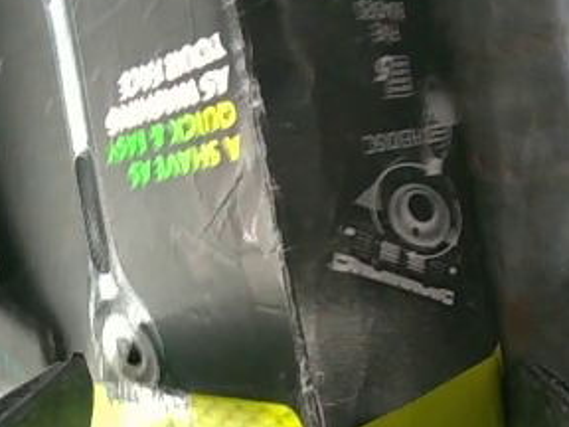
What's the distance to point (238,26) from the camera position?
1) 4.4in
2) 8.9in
1
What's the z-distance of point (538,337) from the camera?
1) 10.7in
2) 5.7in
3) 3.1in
2
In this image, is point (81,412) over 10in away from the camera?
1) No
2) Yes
1
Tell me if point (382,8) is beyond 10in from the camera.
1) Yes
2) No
2
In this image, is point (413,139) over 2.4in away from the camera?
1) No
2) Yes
2
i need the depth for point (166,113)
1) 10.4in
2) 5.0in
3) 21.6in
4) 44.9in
2
